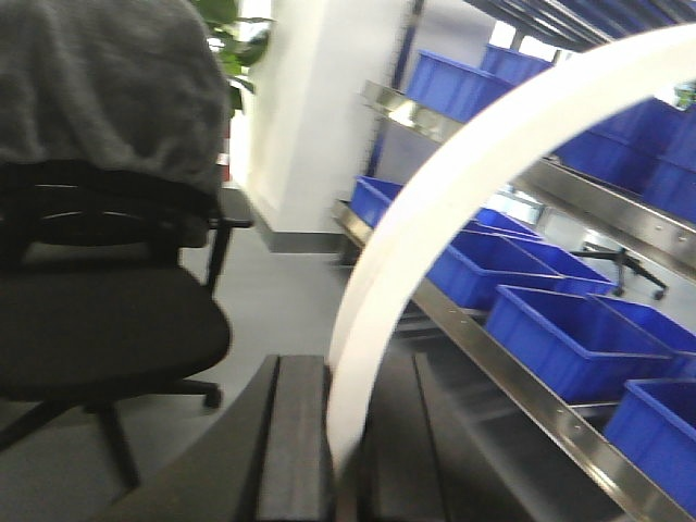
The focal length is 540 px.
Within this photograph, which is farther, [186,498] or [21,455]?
[21,455]

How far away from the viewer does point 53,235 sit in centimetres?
136.6

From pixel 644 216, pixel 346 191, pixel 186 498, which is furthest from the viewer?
pixel 346 191

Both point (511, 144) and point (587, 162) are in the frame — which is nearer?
point (511, 144)

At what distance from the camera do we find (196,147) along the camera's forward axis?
4.679 feet

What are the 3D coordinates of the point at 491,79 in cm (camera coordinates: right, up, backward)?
(48.1, 49.4, -169.9)

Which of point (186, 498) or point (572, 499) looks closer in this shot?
point (186, 498)

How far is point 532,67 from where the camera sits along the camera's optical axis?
6.761ft

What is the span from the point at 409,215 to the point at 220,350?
1.21 m

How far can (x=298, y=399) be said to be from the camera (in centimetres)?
9.0

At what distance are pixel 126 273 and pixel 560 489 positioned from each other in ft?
4.73

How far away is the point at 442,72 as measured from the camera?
1.80m

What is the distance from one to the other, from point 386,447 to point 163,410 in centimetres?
164.8

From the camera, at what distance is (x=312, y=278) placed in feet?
8.17

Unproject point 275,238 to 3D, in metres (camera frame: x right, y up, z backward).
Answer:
(-0.295, -0.006, -2.573)

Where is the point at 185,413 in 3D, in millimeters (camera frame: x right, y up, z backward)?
(-444, -516, -1586)

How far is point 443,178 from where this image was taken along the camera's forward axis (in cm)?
8.3

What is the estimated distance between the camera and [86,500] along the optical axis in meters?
1.27

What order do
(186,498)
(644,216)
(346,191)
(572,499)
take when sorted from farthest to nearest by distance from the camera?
(346,191)
(572,499)
(644,216)
(186,498)

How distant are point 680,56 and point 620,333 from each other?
6.374 feet

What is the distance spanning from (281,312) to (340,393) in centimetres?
212.4

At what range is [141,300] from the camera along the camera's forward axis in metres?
1.32

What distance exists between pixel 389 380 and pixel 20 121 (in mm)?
1347
